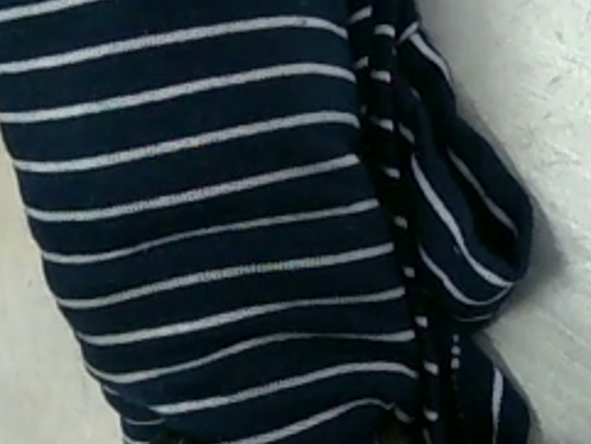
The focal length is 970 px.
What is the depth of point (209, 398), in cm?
13.5
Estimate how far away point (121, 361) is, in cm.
13.5
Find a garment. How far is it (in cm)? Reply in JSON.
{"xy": [278, 231], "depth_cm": 13.2}
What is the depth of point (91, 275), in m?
0.132
